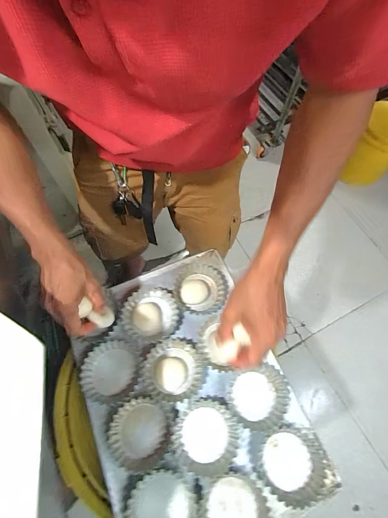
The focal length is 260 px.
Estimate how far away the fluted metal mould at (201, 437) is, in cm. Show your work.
Edges: (205, 398), (205, 476)
Physical size ≈ 12.6 cm
Apparent size = 476 − 398 = 78 px
Distance from the camera = focal length × physical size ÷ apparent size = 260 × 12.6 ÷ 78 = 42.0 cm
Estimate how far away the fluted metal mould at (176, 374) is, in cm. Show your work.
Edges: (140, 371), (205, 371)
Physical size ≈ 11.4 cm
Apparent size = 205 − 140 = 65 px
Distance from the camera = focal length × physical size ÷ apparent size = 260 × 11.4 ÷ 65 = 45.6 cm
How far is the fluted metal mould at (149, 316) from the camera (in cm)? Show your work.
Edges: (119, 316), (181, 316)
Physical size ≈ 11.7 cm
Apparent size = 181 − 119 = 62 px
Distance from the camera = focal length × physical size ÷ apparent size = 260 × 11.7 ÷ 62 = 49.1 cm
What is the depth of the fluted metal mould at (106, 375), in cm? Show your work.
Edges: (109, 339), (109, 403)
Physical size ≈ 11.2 cm
Apparent size = 403 − 339 = 64 px
Distance from the camera = focal length × physical size ÷ apparent size = 260 × 11.2 ÷ 64 = 45.5 cm
